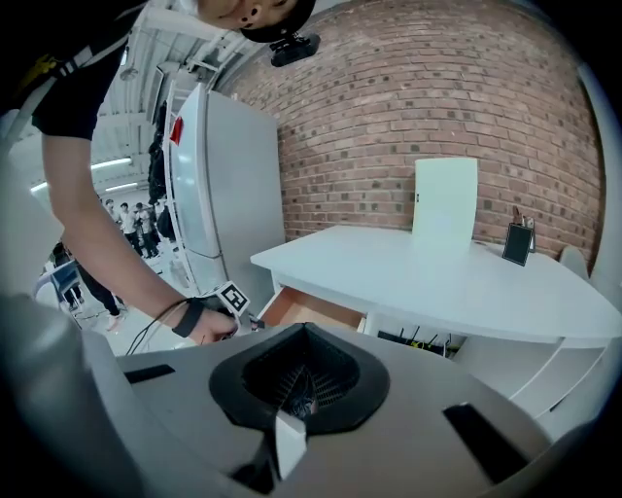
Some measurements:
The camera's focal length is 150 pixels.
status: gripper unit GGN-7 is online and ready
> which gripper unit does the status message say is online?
the status message says gripper unit GGN-7 is online.
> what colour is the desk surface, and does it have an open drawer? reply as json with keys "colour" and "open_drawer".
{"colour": "white", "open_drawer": true}
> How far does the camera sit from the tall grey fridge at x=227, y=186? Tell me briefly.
Close to 621 mm.
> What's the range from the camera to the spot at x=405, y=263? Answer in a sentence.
That's 334 mm.
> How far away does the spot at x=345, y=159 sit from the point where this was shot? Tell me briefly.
Maybe 715 mm.
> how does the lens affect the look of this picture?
it's a wide fisheye view, with curved lines and dark corners.
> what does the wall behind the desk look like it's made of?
it looks like it's made of bricks.
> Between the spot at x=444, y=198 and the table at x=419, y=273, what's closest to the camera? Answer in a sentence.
The table is nearer.
